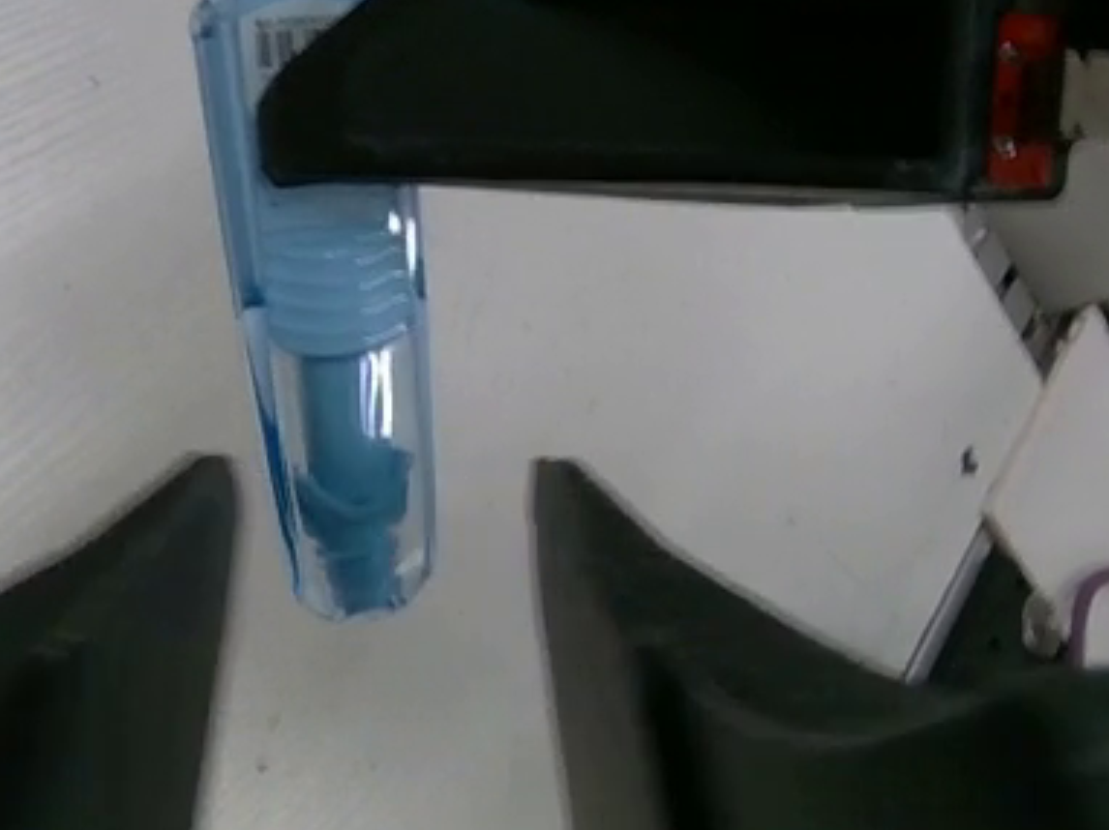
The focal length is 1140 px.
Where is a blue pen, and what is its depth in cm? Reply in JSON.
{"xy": [323, 259], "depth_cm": 14.5}
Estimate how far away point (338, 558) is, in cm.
15.6
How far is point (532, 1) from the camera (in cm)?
13.7
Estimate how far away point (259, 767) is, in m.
0.293
